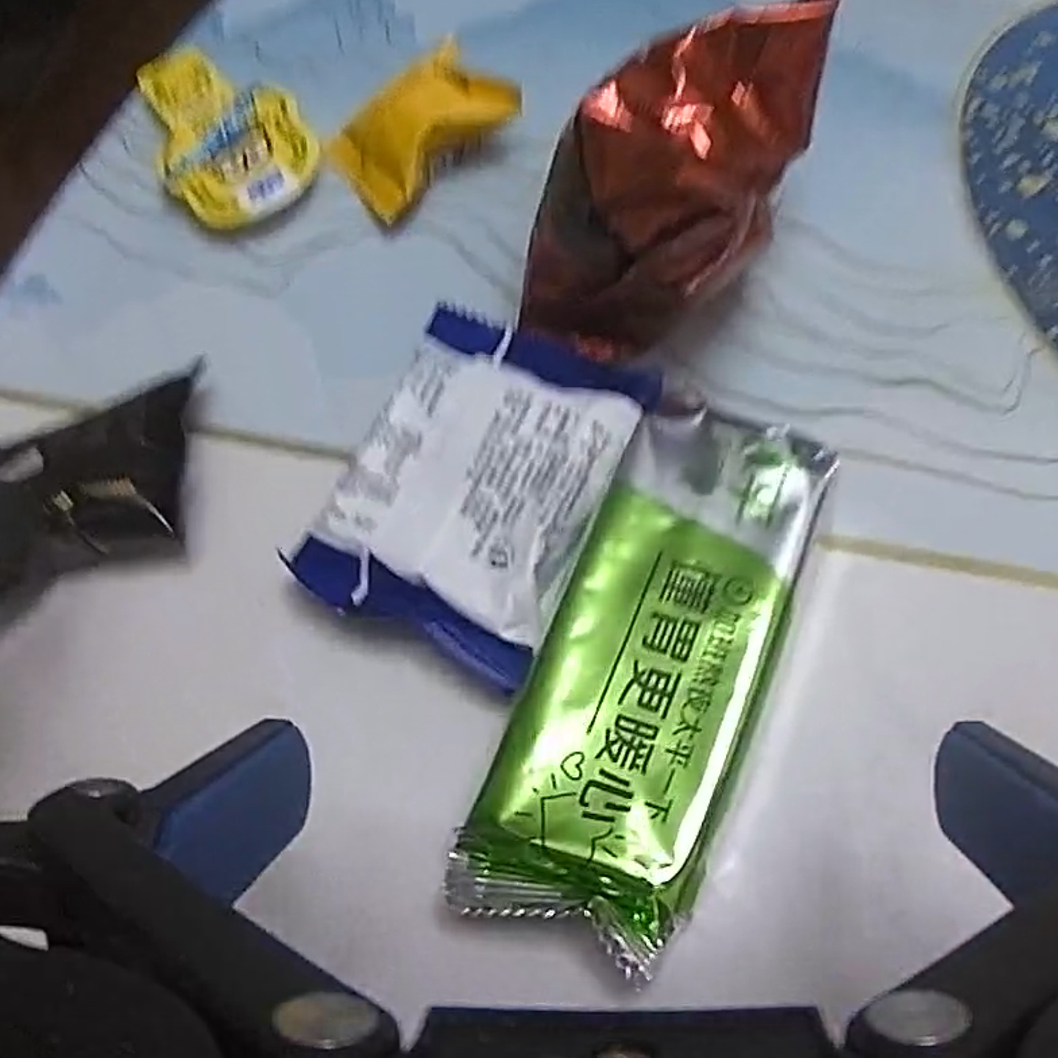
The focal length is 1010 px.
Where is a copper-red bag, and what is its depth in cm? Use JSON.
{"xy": [665, 165], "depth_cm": 20.4}
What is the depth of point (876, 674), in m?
0.209
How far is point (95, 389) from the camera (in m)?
0.274
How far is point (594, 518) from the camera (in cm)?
21.4
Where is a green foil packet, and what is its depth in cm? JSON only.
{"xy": [629, 732], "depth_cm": 18.9}
